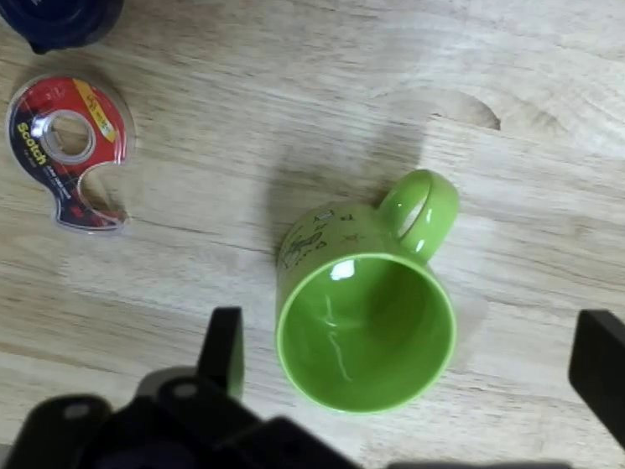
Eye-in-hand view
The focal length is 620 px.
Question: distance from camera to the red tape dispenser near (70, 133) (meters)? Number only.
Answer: 0.332

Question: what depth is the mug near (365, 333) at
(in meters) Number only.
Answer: 0.372

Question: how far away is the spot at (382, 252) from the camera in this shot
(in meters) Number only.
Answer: 0.276

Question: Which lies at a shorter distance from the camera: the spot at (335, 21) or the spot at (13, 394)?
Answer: spot at (335, 21)

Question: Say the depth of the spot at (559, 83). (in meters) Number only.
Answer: 0.351

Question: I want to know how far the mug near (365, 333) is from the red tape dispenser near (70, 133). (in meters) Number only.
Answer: 0.203

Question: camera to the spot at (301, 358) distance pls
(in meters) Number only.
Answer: 0.316

